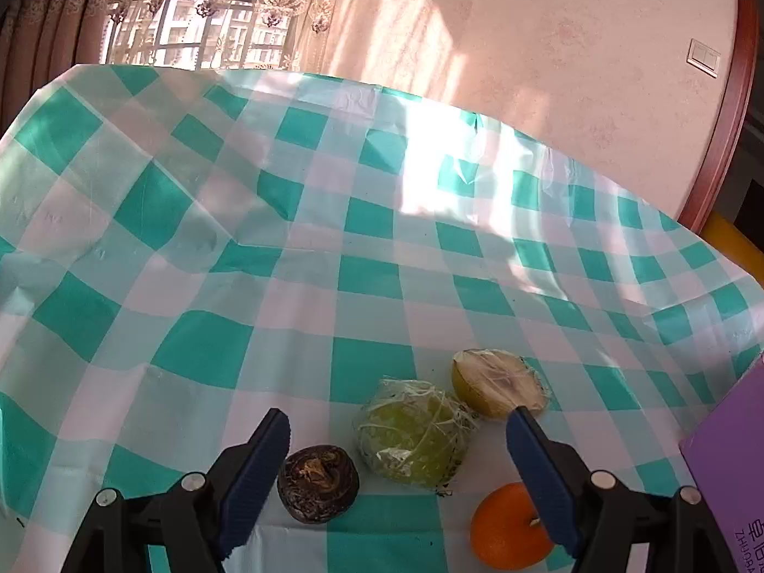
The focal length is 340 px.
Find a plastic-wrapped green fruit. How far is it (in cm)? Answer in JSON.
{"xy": [414, 431], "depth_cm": 15.0}
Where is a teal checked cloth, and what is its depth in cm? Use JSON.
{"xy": [186, 253], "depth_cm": 24.1}
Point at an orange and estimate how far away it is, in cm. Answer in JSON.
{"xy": [508, 535], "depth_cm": 11.9}
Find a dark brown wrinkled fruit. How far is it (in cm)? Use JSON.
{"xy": [317, 483], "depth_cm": 12.9}
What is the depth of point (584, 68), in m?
0.580
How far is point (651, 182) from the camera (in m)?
0.597
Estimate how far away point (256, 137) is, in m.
0.334
